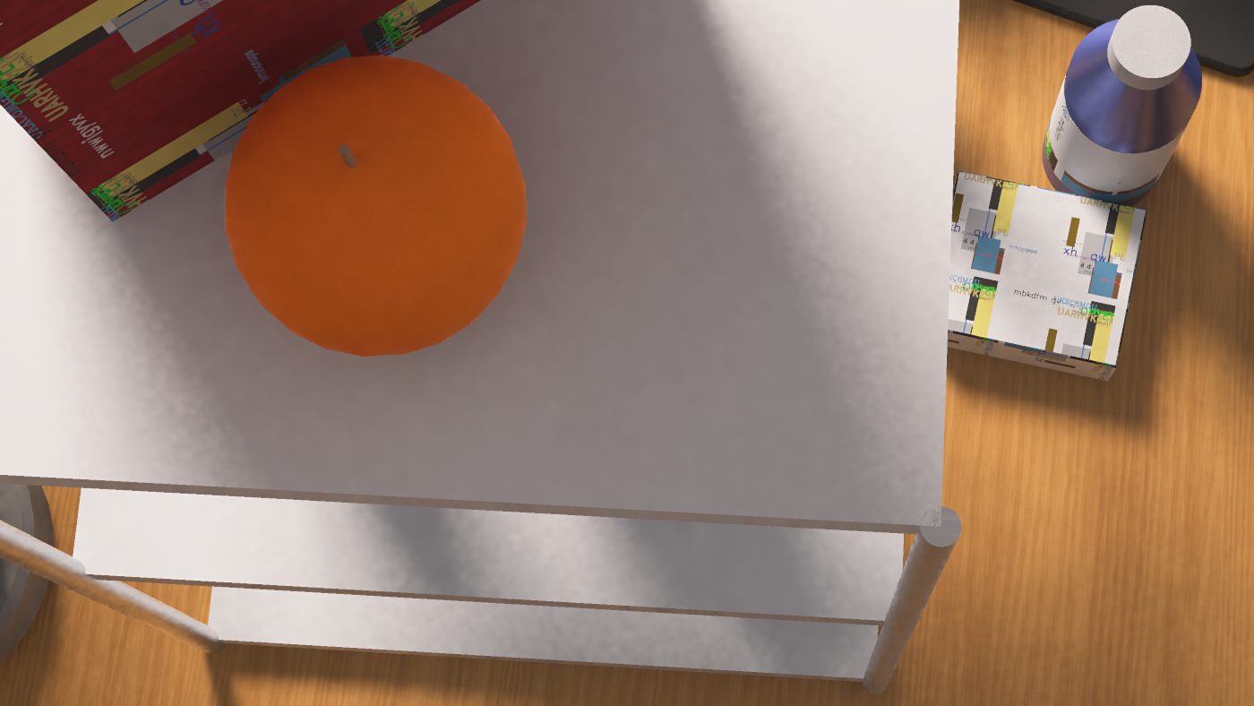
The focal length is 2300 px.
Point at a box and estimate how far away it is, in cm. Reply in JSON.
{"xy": [1041, 274], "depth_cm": 98.0}
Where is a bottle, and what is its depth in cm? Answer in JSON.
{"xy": [1122, 107], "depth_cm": 90.8}
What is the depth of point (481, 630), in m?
0.972
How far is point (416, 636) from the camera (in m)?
0.973
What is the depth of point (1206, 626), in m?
0.967
